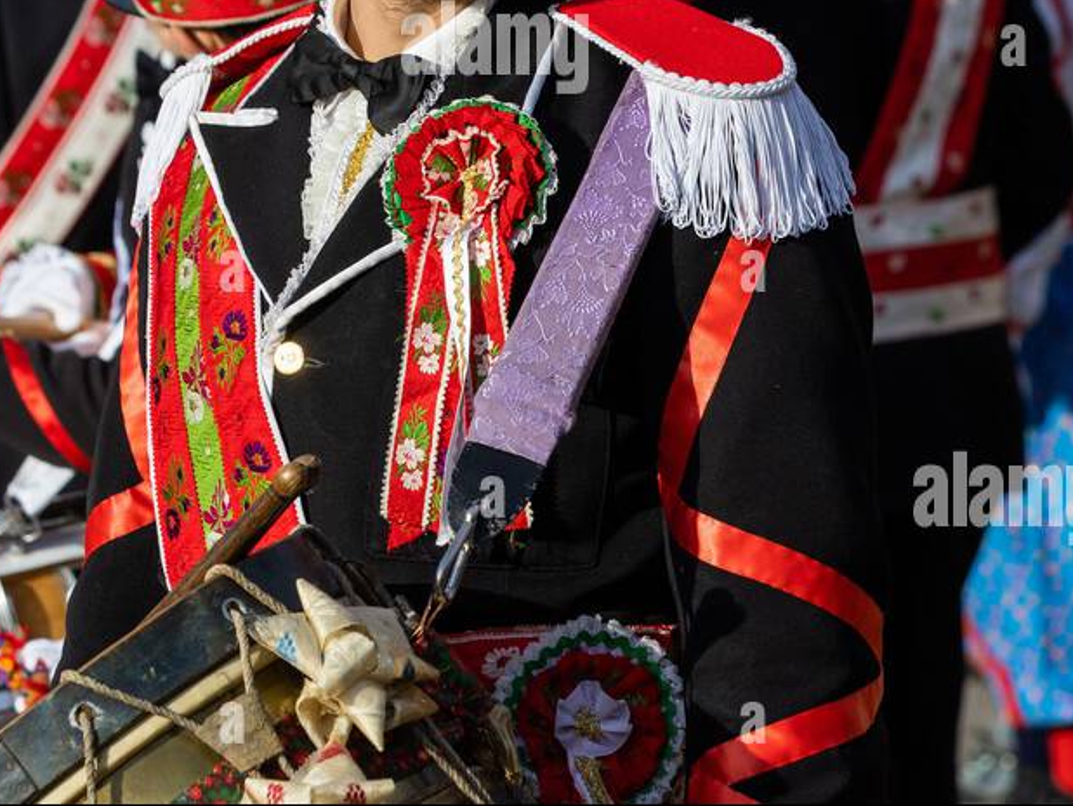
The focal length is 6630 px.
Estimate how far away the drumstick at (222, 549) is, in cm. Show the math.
Opposite edges: (313, 456), (154, 619)
Real size ~ 18.2 cm
Size in pixels = sqrt((313 - 154)**2 + (619 - 456)**2) = 228 px
Distance = focal length * real size / size in pixels = 6630 * 18.2 / 228 = 529.2 cm
